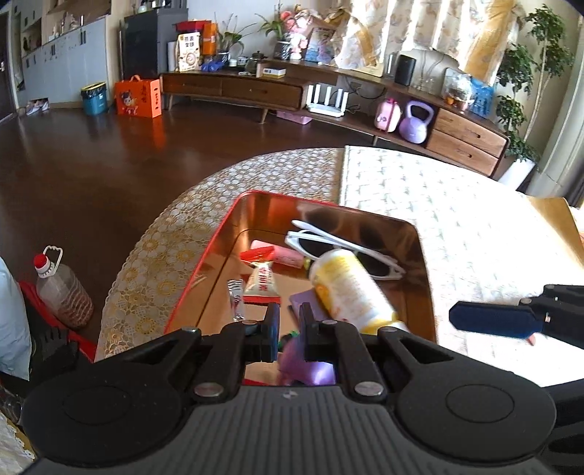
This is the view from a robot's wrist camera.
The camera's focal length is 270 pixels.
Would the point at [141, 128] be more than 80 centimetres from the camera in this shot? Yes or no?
Yes.
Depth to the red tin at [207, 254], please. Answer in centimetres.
21 centimetres.
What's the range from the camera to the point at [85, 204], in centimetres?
107 centimetres.
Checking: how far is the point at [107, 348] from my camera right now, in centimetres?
19 centimetres.
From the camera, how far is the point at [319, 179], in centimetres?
42 centimetres.
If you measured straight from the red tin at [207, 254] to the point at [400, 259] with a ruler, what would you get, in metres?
0.19 metres.
